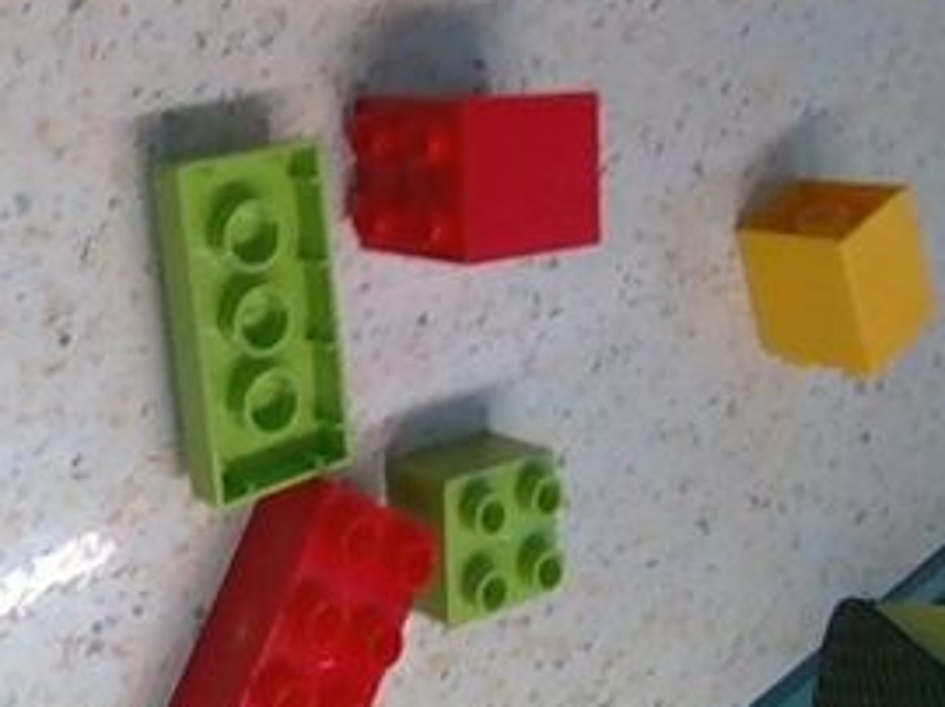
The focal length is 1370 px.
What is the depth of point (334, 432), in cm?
26.3
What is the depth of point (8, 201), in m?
0.23
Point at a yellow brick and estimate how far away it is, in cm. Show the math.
Pixel: (834, 250)
Edges: (819, 182), (855, 372)
Size in the image = √((855 − 819)² + (372 − 182)²) = 193 px
True size ≈ 5.0 cm
Depth = focal length × true size ÷ size in the image = 1370 × 5.0 ÷ 193 = 35.5 cm
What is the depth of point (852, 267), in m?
0.34
